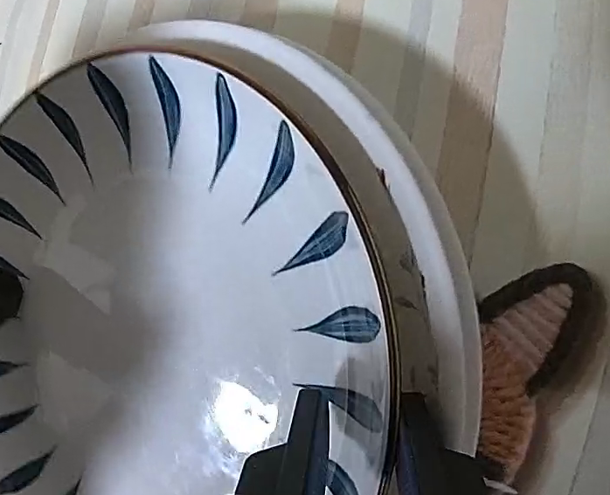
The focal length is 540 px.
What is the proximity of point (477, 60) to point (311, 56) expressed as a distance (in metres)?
0.05

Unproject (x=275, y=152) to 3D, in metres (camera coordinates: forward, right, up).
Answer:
(0.132, -0.007, 0.024)

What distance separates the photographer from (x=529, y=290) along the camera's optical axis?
13.9 cm

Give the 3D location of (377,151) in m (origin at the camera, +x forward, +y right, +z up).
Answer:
(0.116, 0.016, 0.021)

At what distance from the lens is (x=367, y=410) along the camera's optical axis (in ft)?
0.40

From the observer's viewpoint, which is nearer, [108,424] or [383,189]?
[383,189]

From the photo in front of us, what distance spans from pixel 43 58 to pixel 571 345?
0.27 meters

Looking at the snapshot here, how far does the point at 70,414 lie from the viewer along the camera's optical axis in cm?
17.8

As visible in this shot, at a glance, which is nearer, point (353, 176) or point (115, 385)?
point (353, 176)

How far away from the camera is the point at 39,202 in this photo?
174 mm

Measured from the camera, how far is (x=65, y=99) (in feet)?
0.51

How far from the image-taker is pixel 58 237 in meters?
0.18

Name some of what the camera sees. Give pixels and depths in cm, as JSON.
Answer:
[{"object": "knitted coaster", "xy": [529, 358], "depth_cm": 13.8}]

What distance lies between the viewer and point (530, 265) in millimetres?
140

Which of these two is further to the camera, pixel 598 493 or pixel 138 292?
pixel 138 292

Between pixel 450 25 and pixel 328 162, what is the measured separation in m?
0.07

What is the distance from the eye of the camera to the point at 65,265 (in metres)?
0.18

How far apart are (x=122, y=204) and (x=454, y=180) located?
0.10m
